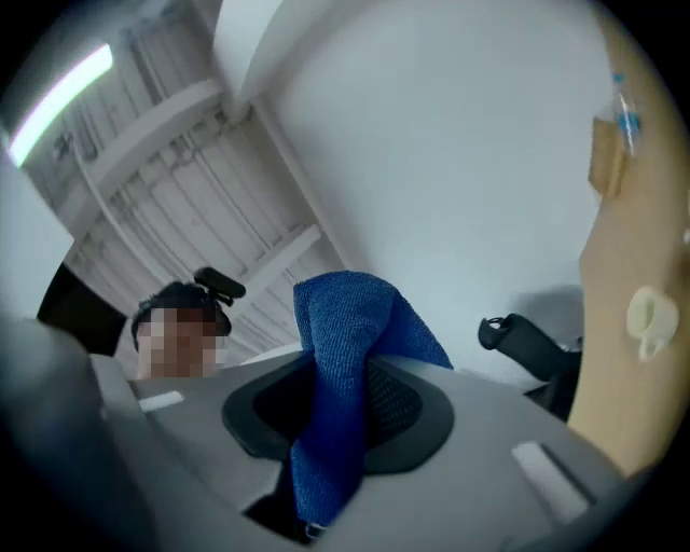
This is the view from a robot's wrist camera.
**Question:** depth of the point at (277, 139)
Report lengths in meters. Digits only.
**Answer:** 1.015

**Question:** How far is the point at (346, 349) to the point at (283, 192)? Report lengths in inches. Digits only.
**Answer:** 71.8

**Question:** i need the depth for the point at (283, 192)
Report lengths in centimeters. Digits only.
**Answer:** 154.4

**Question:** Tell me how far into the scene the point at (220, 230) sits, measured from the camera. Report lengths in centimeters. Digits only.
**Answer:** 132.8

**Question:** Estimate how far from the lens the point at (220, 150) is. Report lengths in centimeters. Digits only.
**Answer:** 106.5

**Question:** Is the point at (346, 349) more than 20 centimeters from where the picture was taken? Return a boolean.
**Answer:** false

